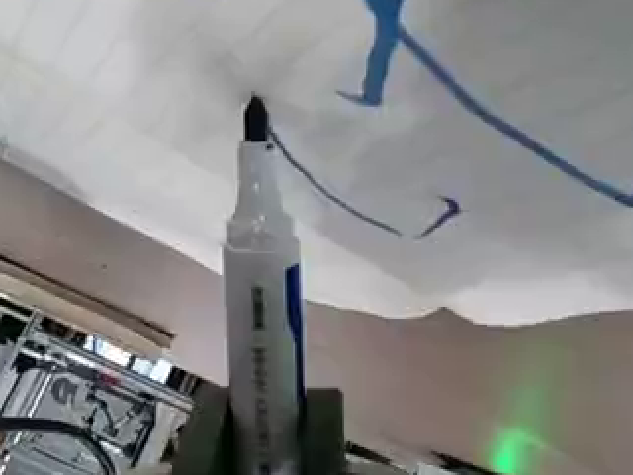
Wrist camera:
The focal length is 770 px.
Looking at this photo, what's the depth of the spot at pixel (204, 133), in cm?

Maybe 17 cm.

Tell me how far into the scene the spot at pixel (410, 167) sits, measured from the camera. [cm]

Looks like 14 cm.

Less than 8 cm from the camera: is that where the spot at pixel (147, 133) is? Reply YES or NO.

NO

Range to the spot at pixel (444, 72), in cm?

Looks like 11 cm.

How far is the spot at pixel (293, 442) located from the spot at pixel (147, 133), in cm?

Somewhere around 8 cm.

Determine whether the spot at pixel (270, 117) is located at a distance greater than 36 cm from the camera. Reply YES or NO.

NO

